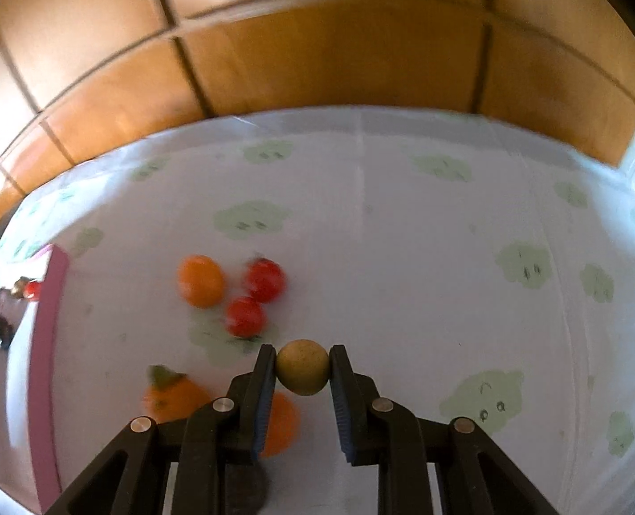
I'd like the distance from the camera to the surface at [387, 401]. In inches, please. approx. 3.0 in
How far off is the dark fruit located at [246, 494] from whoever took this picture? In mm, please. approx. 99 mm
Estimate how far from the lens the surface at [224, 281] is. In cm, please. approx. 19.8 cm
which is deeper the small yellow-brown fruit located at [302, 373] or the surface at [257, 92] the surface at [257, 92]
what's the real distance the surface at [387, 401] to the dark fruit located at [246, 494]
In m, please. approx. 0.099 m
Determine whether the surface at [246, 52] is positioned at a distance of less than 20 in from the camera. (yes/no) yes
